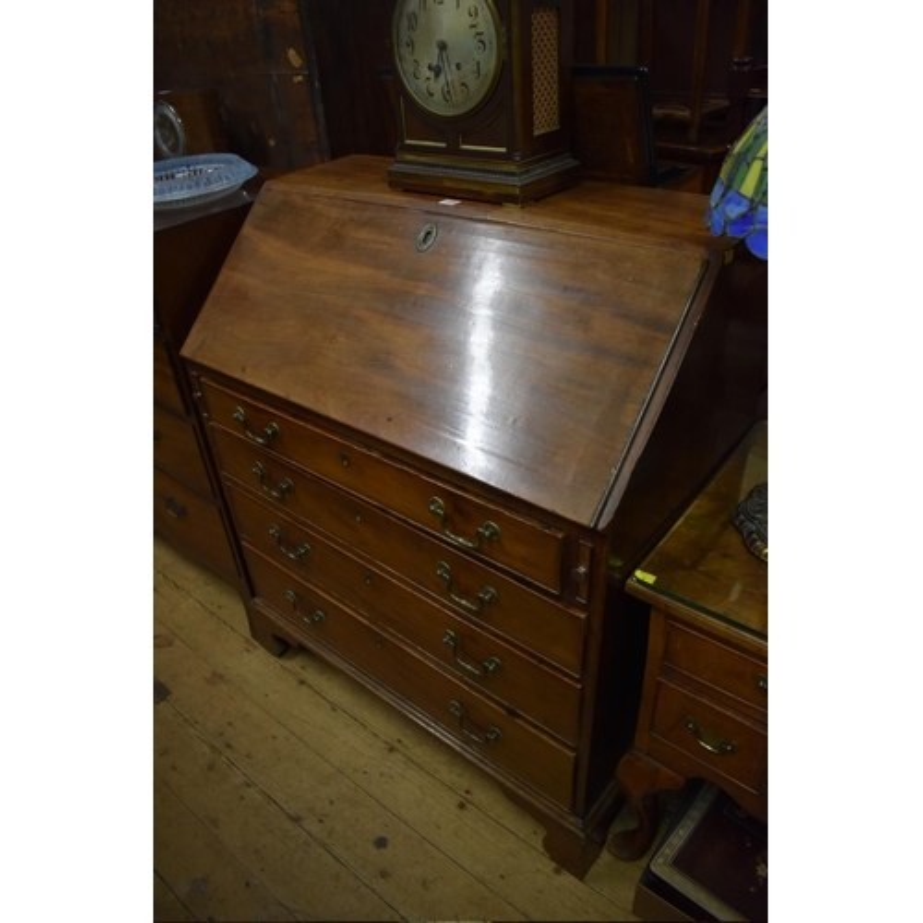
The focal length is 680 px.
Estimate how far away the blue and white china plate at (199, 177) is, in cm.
160.0
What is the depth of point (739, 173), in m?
0.731
